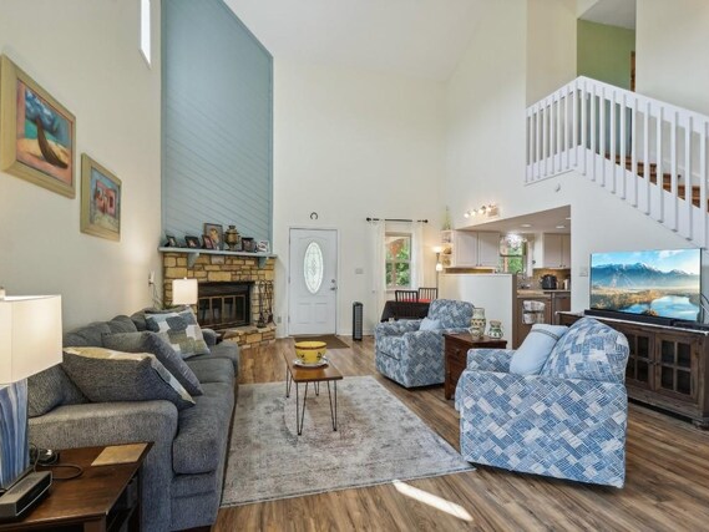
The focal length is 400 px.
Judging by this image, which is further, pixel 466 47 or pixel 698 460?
pixel 466 47

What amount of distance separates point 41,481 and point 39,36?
7.57ft

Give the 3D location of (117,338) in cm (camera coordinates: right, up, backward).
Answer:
(-142, -43, -243)

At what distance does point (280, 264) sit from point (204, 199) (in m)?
1.90

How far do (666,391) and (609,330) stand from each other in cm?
180

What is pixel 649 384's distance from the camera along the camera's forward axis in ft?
11.7

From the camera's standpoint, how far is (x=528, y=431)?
2364mm

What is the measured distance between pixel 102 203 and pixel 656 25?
6.30 meters

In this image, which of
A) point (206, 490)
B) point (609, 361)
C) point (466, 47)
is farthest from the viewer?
point (466, 47)

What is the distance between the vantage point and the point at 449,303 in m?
4.48

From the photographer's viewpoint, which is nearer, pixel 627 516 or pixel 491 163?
pixel 627 516

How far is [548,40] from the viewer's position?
5.92 m

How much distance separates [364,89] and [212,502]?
763cm

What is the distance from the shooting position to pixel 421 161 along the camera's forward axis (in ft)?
27.1

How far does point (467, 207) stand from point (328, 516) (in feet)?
20.3

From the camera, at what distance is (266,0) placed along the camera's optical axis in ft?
20.8

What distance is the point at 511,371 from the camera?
267 centimetres

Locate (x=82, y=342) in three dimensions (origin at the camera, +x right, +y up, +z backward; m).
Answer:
(-1.56, -0.44, -2.33)

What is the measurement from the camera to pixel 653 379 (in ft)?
11.6

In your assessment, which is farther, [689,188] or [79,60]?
[689,188]

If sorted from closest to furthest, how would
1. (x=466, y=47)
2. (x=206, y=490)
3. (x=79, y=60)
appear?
(x=206, y=490)
(x=79, y=60)
(x=466, y=47)

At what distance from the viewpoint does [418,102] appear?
8.25 m

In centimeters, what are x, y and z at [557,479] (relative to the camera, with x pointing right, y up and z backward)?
(121, -127, -240)
